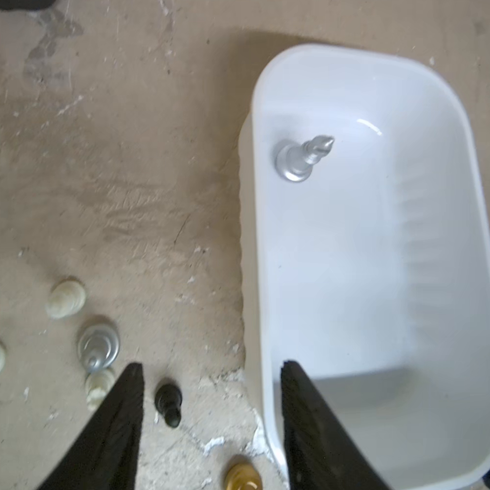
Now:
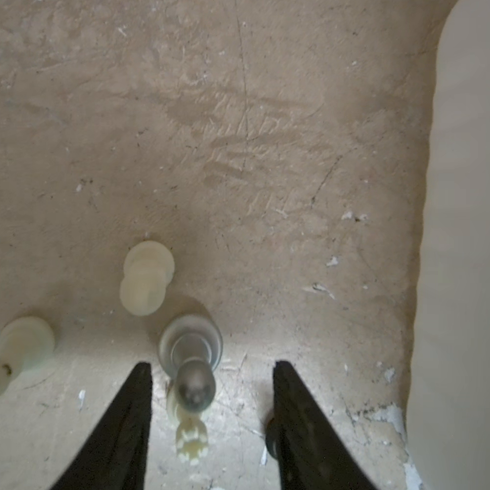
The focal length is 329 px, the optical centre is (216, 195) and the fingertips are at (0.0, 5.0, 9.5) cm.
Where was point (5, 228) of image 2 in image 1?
out of view
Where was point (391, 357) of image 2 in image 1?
[235, 337]
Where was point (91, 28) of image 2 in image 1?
[25, 155]
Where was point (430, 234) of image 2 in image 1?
[243, 254]
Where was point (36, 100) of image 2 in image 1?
out of view
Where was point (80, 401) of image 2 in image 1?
[25, 396]
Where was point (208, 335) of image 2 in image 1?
[109, 335]
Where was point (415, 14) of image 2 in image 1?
[227, 126]
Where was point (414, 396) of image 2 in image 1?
[247, 360]
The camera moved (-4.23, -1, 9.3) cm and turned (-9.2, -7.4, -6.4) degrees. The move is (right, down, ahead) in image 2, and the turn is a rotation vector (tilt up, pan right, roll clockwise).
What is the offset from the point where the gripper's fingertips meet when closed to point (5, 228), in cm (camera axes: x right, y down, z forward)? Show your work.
In image 1: out of view, so can't triangulate
Depth by eye ≈ 12.7 cm
Right of the camera = (x - centre x) · depth / focal length = (5 - 216) · 12.7 / 329 = -8.1 cm
Down from the camera = (y - centre y) · depth / focal length = (228 - 195) · 12.7 / 329 = 1.3 cm
Offset = (right, down, depth) - fingertips = (-8.1, 1.3, 12.7) - (0.0, 5.0, 9.5) = (-8.1, -3.7, 3.2) cm
Between the fingers? no
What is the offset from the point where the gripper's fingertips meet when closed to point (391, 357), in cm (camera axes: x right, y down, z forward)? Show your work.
In image 1: (235, 337)
Lens distortion: small
Without the rotation = (235, 337) rotated by (9.2, 7.4, 6.4) degrees = (263, 283)
Disparity in x = 263 - 391 = -128 px
Pixels from centre = 263 - 216 = 47 px
Depth = (focal length · move right - pixels from centre · move ahead) / disparity = (329 · (-4.23) - 47 · 9.3) / (-128) = (-1391.67 - 437.1) / (-128) = -1828.77 / (-128) = 14.3 cm
Right of the camera ≈ 7.6 cm
Down from the camera ≈ 6.6 cm
Offset = (right, down, depth) - fingertips = (7.6, 6.6, 14.3) - (0.0, 5.0, 9.5) = (7.6, 1.6, 4.8) cm
Between the fingers? no
